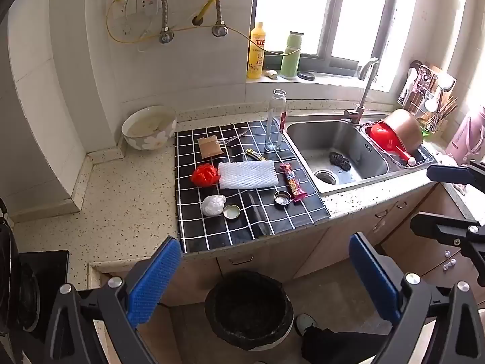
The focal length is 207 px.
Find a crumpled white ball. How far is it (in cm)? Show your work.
Pixel: (213, 204)
Opposite edges: (212, 195), (214, 216)
Size in the image = sqrt((214 - 212)^2 + (216 - 195)^2) = 21 px
Actual size ≈ 4.9 cm
Distance = focal length * actual size / size in the image = 207 * 4.9 / 21 = 48.3 cm
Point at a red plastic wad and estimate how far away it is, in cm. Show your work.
Pixel: (205, 174)
Opposite edges: (190, 180), (218, 171)
Size in the image = sqrt((218 - 190)^2 + (180 - 171)^2) = 29 px
Actual size ≈ 7.6 cm
Distance = focal length * actual size / size in the image = 207 * 7.6 / 29 = 54.2 cm
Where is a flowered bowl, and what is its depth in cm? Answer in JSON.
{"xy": [149, 127], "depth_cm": 62.6}
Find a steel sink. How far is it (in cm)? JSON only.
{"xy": [314, 143], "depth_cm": 94.3}
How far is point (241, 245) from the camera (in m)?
0.44
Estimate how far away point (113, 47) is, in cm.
42.9
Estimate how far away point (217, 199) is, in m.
0.47
